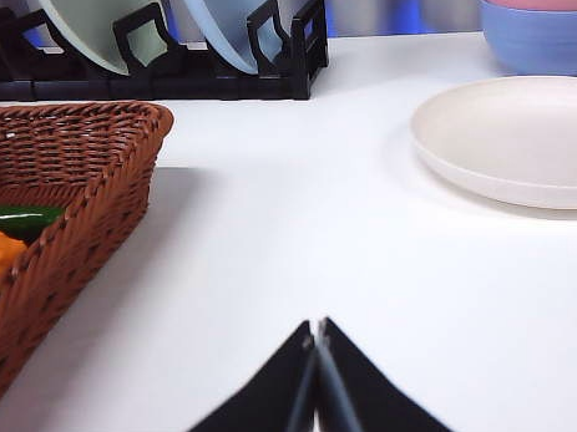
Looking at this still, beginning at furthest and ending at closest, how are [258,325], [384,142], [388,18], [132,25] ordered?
[388,18] → [132,25] → [384,142] → [258,325]

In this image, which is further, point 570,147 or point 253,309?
point 570,147

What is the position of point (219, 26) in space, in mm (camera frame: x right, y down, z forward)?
(-65, -181, 545)

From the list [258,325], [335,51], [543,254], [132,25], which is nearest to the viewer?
[258,325]

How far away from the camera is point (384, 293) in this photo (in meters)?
0.309

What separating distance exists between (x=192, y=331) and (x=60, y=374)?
0.217ft

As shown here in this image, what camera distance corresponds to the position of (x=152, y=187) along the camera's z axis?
448 mm

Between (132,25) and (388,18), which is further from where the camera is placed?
(388,18)

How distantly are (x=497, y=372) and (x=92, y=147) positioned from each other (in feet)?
1.034

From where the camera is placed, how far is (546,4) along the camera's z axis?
0.485 m

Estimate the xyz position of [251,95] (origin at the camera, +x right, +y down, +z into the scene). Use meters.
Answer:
(-0.039, -0.128, 0.598)

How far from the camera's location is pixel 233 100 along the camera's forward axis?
1.979ft

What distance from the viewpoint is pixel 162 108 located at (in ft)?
1.300

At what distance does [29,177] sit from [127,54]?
0.231 m

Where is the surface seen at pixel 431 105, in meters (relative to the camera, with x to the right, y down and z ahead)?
(0.119, -0.092, 0.464)

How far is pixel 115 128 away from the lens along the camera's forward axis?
412mm

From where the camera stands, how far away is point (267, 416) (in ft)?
0.279

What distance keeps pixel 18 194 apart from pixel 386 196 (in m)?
0.272

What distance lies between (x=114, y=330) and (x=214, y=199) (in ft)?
0.463

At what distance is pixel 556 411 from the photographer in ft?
0.763

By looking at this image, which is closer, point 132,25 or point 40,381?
point 40,381

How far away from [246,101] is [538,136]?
294 mm

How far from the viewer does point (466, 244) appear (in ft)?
1.113
